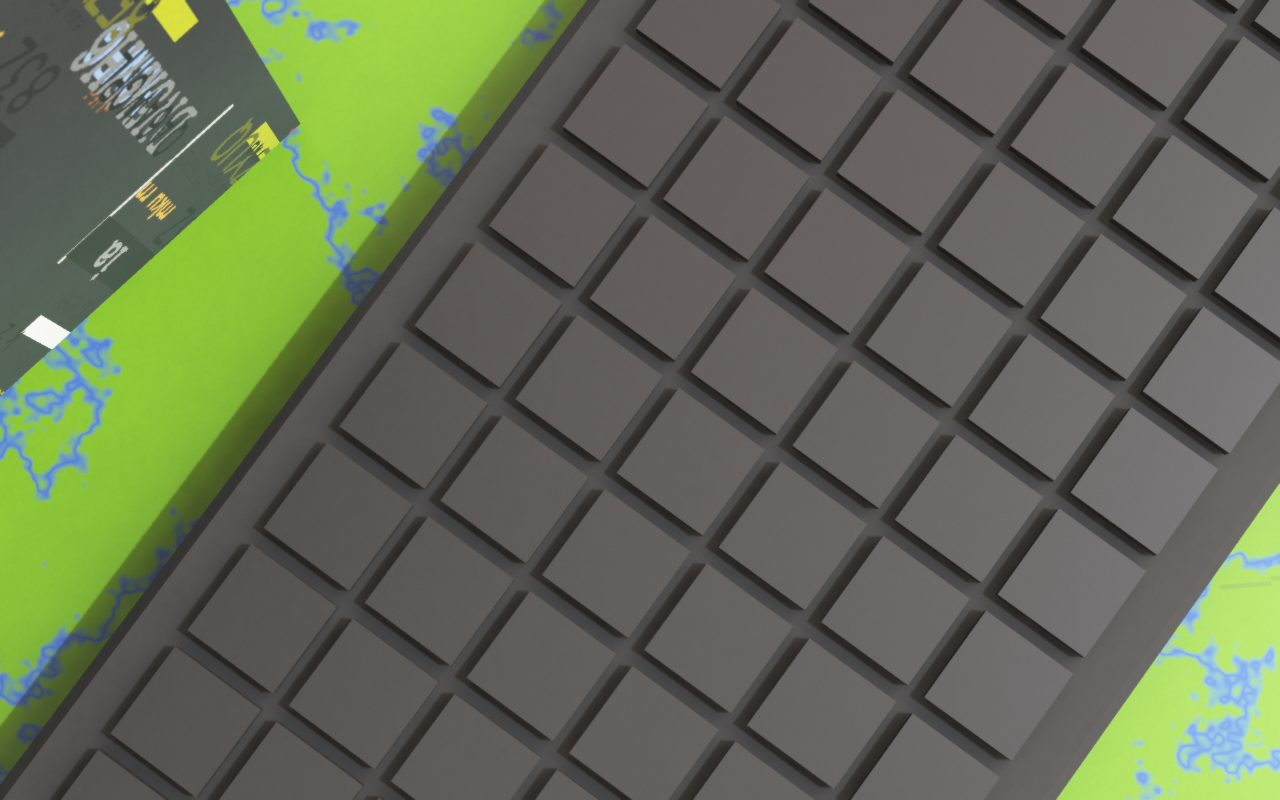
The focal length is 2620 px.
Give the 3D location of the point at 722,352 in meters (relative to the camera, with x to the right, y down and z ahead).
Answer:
(0.013, -0.007, 0.397)

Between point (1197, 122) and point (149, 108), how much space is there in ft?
0.521

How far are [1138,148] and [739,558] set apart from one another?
0.088m

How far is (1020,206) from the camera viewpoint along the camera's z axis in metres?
0.399

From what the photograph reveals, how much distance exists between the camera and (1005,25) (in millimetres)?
402

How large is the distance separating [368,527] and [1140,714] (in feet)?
0.405

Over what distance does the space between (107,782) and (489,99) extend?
12.2 cm

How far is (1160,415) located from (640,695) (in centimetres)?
9.0

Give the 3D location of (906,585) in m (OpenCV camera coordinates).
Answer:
(0.040, 0.028, 0.393)

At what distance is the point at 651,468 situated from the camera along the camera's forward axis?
0.395m

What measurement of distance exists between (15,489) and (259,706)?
0.179 feet

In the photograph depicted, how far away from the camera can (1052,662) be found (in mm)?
392

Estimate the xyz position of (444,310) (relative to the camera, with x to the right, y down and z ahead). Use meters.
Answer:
(-0.030, -0.014, 0.397)

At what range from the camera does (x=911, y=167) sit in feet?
1.312

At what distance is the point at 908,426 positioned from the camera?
0.396 meters

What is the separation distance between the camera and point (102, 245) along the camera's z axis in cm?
38.7

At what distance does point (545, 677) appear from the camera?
15.42 inches

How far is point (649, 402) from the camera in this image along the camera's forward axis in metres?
0.399
